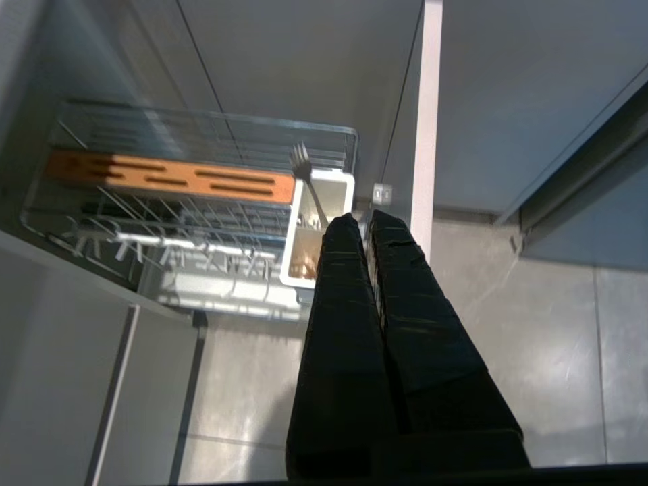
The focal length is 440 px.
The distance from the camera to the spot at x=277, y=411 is 1.024 meters.
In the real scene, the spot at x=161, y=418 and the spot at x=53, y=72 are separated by 0.633 meters, point to point.
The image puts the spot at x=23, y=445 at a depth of 0.487 meters.
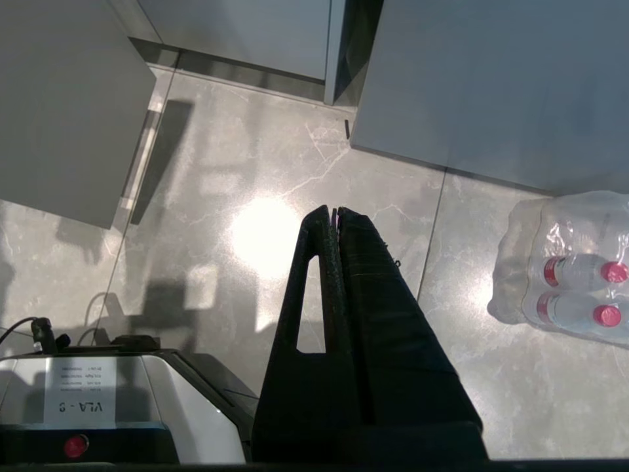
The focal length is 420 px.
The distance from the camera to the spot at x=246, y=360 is 0.797 meters.
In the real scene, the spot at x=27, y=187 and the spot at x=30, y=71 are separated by 0.137 meters, point to point.
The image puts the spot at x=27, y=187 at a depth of 0.504 meters.
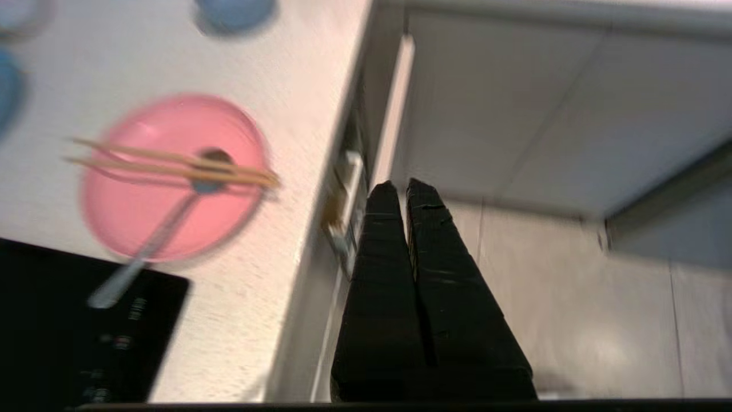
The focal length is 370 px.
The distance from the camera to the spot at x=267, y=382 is 0.343 meters.
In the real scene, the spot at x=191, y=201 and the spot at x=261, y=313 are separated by 0.147 meters, point to point.
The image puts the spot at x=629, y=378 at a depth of 1.059 meters.
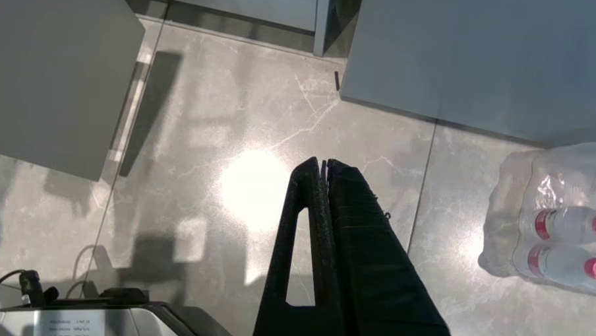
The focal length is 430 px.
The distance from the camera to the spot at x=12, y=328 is 0.555 meters.
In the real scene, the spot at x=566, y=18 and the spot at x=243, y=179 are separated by 0.567 meters, point to point.
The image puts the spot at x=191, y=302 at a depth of 0.791 meters.
